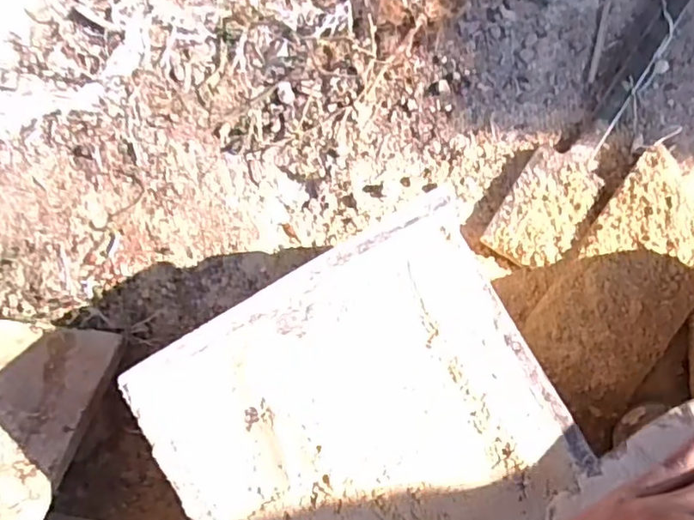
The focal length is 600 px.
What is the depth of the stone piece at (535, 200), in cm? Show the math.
Endpoints: (584, 158), (517, 266)
Actual size ≈ 10.2 cm
Size in the image = √((584 - 517)² + (266 - 158)²) = 127 px
Depth = focal length · actual size / size in the image = 600 · 10.2 / 127 = 48.2 cm
